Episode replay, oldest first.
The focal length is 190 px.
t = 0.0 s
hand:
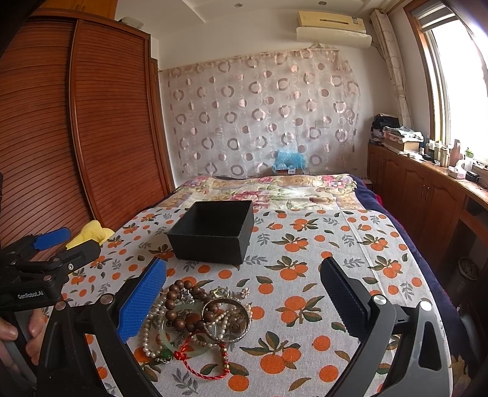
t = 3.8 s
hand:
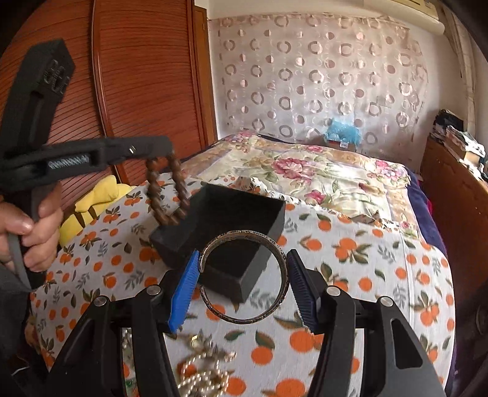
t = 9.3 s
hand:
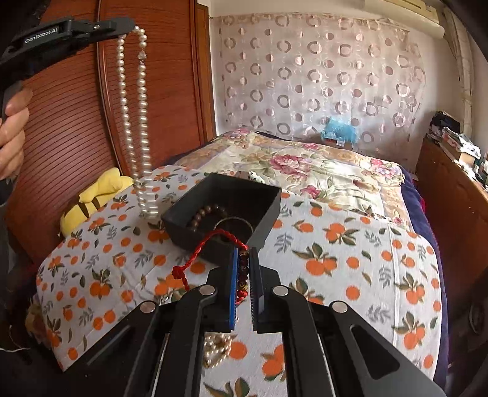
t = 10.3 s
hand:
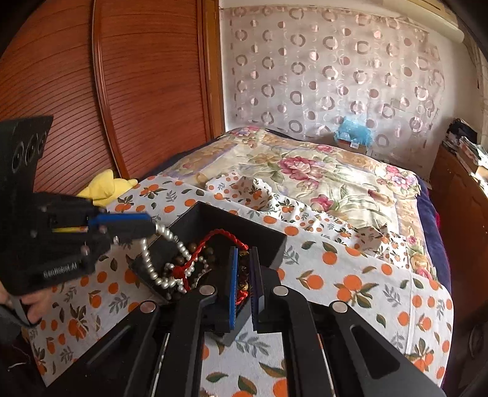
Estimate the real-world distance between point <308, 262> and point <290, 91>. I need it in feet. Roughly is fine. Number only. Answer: 6
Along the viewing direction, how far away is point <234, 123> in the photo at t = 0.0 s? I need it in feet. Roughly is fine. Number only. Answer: 7
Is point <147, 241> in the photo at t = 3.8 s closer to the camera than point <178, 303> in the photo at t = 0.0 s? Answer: no
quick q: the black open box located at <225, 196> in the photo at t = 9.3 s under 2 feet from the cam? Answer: yes
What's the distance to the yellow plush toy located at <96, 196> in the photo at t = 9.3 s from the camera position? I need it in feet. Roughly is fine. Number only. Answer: 2
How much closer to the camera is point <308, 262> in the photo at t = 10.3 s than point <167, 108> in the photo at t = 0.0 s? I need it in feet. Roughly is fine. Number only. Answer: 6
